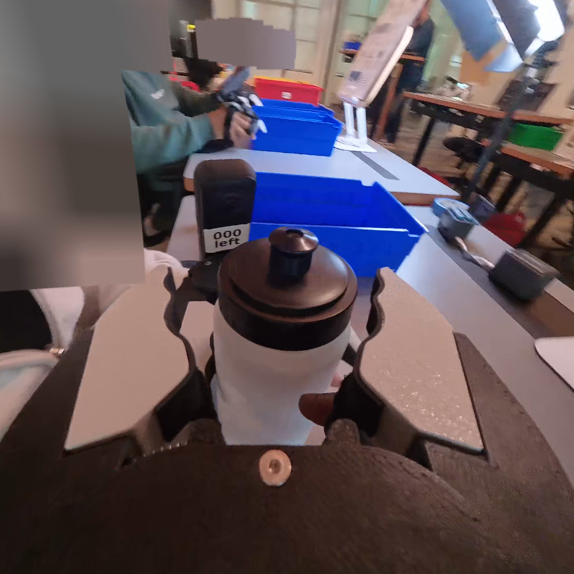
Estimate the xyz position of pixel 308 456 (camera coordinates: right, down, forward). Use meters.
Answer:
(0.004, 0.032, 0.053)

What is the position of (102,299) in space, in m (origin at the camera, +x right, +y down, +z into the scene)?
(-0.217, 0.013, 0.309)

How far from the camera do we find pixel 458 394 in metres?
0.071

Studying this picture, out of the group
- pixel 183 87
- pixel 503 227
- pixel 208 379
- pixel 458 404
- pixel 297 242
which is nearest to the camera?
pixel 458 404

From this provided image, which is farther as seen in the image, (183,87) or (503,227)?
(503,227)

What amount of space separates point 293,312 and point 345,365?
0.144 m

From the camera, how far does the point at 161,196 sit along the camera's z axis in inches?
40.65

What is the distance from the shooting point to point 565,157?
5.378ft

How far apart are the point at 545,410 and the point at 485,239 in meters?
0.453

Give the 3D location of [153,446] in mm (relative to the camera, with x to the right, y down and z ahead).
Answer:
(-32, 39, 65)

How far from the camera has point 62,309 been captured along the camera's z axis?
21.0 centimetres

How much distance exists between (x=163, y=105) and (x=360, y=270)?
711mm

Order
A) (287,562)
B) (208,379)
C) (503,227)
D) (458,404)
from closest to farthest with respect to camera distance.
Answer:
(287,562) < (458,404) < (208,379) < (503,227)

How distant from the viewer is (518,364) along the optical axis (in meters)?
0.386

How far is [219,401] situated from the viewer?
6.26 inches

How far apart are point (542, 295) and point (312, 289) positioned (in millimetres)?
609

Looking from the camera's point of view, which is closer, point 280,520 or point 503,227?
point 280,520

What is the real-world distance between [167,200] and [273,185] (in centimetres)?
67.4

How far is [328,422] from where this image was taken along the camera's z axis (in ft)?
0.420

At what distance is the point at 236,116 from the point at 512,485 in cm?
91.6

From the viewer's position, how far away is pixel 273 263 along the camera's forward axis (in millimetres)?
116

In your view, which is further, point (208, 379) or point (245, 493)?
point (208, 379)

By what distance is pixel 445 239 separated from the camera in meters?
0.642
